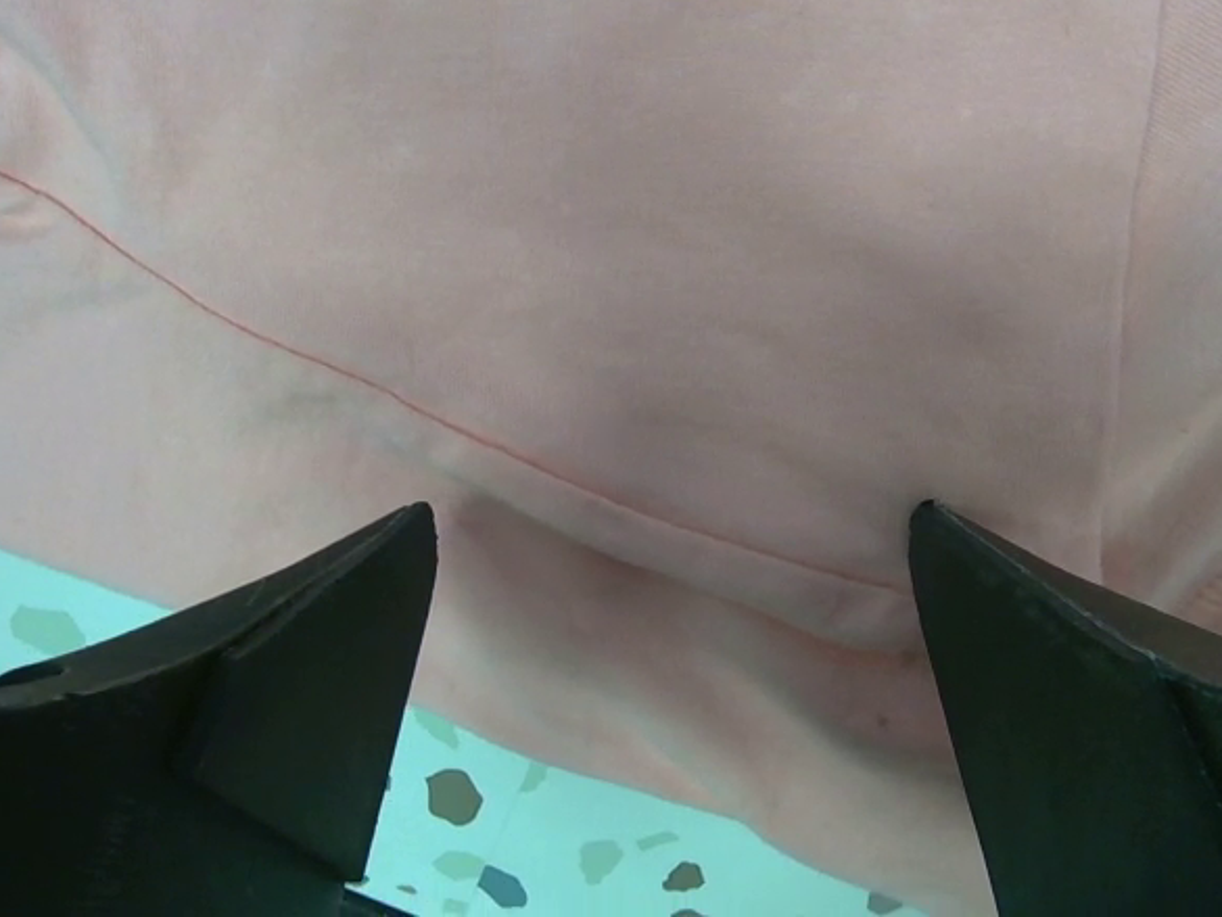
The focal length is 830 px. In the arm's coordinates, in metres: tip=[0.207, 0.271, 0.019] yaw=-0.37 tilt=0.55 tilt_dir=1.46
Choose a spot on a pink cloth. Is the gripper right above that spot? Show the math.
Pink cloth: at (673, 247)
Spot straight below the gripper: (679, 505)
Offset right in the picture ≈ 0.000 m
Offset up in the picture ≈ 0.049 m
Picture right, in the arm's axes = (cos(yaw), sin(yaw)) = (cos(-0.37), sin(-0.37)) = (0.932, -0.362)
Picture up, in the arm's axes = (-sin(yaw), cos(yaw)) = (0.362, 0.932)
Move = offset right × picture right + offset up × picture up = 0.000 × (0.932, -0.362) + 0.049 × (0.362, 0.932) = (0.018, 0.046) m
Goal = tip + move = (0.207, 0.271) + (0.018, 0.046) = (0.225, 0.317) m
Length of the move = √(0.018² + 0.046²) = 0.049 m
Lined up (within 0.02 m)? 0.049 ≥ 0.02, so no
